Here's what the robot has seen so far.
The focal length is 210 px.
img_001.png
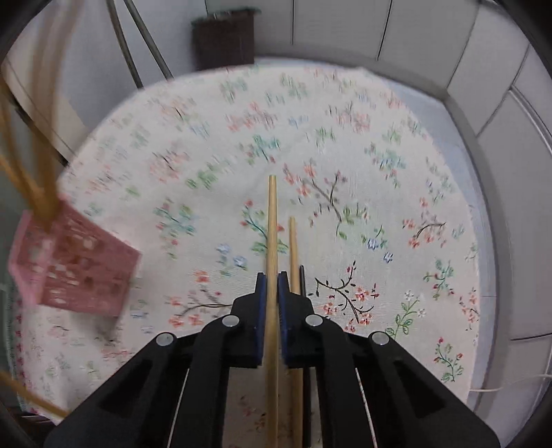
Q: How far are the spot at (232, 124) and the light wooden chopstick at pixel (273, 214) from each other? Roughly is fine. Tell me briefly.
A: Somewhere around 5 inches.
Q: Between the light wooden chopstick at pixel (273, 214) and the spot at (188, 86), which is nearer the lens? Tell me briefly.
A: Looks like the light wooden chopstick at pixel (273, 214).
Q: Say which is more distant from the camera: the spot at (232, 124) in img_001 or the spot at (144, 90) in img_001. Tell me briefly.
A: The spot at (144, 90) in img_001, by depth.
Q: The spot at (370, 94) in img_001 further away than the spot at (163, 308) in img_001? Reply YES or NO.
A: YES.
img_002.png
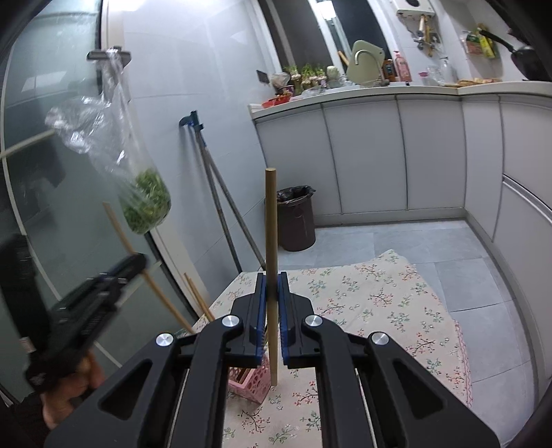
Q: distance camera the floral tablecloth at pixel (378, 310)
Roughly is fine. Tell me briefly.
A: Around 15 inches.
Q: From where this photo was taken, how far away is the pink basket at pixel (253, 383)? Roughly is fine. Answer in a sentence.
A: It's about 10 inches away.
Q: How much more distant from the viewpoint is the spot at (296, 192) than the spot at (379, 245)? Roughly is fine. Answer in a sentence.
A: That's about 8 inches.
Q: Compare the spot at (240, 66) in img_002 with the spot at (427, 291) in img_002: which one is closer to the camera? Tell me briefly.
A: The spot at (427, 291) in img_002.
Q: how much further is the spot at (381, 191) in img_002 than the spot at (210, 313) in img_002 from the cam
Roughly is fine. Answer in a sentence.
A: The spot at (381, 191) in img_002 is 30 inches farther back.
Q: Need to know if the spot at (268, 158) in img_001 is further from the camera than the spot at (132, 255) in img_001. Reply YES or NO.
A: YES.
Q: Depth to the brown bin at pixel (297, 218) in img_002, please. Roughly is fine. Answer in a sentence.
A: It's about 43 inches away.
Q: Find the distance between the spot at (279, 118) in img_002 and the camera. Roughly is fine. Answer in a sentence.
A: The depth is 42 inches.
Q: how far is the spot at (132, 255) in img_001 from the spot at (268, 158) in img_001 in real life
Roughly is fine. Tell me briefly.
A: Just about 6 inches.
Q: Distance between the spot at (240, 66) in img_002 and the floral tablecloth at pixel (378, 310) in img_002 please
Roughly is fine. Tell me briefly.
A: Close to 54 inches.
